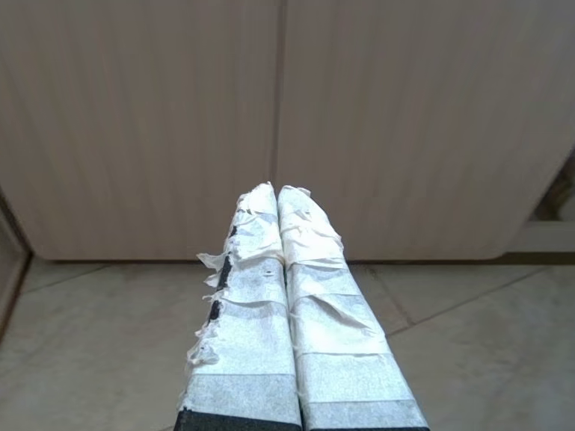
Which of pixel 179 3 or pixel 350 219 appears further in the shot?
pixel 350 219

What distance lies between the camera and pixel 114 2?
50.5 centimetres

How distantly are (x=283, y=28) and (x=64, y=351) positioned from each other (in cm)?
60.9

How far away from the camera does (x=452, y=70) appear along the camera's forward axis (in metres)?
0.589

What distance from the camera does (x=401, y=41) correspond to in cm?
55.8

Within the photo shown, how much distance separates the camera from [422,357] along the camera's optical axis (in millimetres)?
814

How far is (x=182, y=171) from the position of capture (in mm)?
691

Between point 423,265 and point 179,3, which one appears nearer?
point 179,3

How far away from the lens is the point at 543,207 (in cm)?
90.5

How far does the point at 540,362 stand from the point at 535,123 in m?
0.404

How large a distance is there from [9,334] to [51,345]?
0.082 meters

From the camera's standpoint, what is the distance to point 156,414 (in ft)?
2.314

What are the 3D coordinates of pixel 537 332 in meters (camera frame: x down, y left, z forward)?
(0.199, -0.420, 0.860)

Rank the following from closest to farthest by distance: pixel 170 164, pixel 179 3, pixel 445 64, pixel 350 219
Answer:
pixel 179 3, pixel 445 64, pixel 170 164, pixel 350 219

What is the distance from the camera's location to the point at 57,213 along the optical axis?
751 mm

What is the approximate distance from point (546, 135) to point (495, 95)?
0.362 feet

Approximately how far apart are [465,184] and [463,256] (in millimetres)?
191

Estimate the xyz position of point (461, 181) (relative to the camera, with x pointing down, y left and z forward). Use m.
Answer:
(-0.047, -0.247, 0.728)

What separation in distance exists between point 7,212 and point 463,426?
0.812 metres

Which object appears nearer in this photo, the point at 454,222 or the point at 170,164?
the point at 170,164

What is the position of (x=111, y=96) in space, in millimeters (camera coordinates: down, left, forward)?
(-148, 221, 591)

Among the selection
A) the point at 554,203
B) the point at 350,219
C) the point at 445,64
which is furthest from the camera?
the point at 554,203

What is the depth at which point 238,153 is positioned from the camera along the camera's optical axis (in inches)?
26.39
